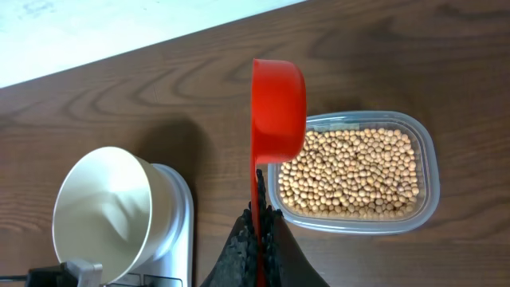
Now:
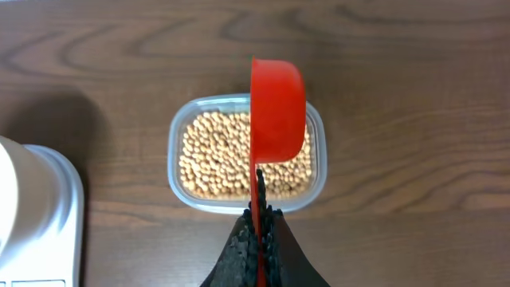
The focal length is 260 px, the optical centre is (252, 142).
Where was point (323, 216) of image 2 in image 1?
[435, 241]
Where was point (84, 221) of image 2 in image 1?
[194, 229]
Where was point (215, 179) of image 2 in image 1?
[313, 196]
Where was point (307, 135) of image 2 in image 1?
[411, 151]
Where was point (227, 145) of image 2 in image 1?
[324, 163]
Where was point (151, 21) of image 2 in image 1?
[245, 51]
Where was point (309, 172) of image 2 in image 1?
[416, 191]
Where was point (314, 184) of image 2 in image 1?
[424, 205]
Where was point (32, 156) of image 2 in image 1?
[157, 172]
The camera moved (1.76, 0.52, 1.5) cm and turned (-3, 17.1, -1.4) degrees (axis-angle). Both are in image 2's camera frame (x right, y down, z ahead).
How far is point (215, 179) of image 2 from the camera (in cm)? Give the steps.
Match in image 1: (313, 196)
Lens distortion: small
Without the rotation = (313, 196) rotated by (3, -17.1, 1.4) degrees = (233, 181)
Disparity in x = 233 - 215 = 18 px
Pixels from centre = 233 - 252 = -19 px
Depth = (focal length × move right - pixels from centre × move ahead) / disparity = (260 × 1.76 - (-19) × 1.5) / 18 = (457.6 - (-28.5)) / 18 = 486.1 / 18 = 27.0 cm
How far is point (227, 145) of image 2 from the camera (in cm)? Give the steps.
Match in image 1: (324, 163)
Lens distortion: small
Without the rotation = (324, 163) rotated by (3, -17.1, 1.4) degrees = (244, 149)
Disparity in x = 244 - 227 = 17 px
Pixels from centre = 244 - 252 = -8 px
Depth = (focal length × move right - pixels from centre × move ahead) / disparity = (260 × 1.76 - (-8) × 1.5) / 17 = (457.6 - (-12)) / 17 = 469.6 / 17 = 27.6 cm
